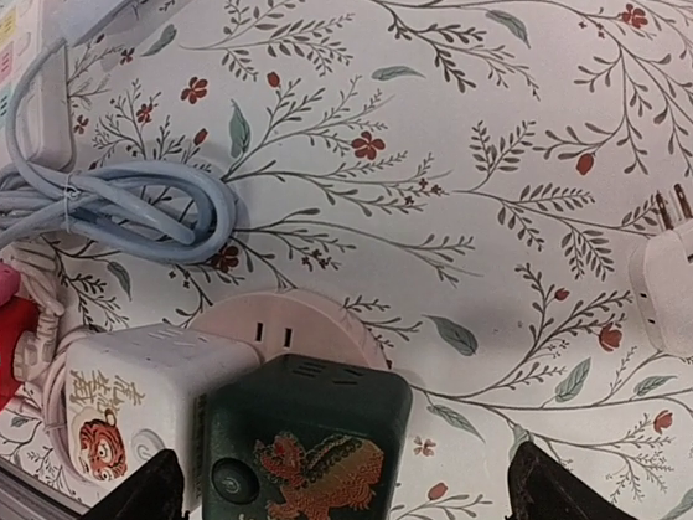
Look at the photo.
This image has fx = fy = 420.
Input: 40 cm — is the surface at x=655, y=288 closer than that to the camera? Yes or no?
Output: yes
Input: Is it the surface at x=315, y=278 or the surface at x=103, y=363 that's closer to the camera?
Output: the surface at x=103, y=363
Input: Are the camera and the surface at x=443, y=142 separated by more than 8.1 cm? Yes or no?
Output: yes
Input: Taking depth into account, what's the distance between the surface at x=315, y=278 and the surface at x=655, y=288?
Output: approx. 15.4 cm
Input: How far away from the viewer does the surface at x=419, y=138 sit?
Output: approx. 18.6 cm
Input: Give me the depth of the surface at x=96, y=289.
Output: approx. 22.6 cm
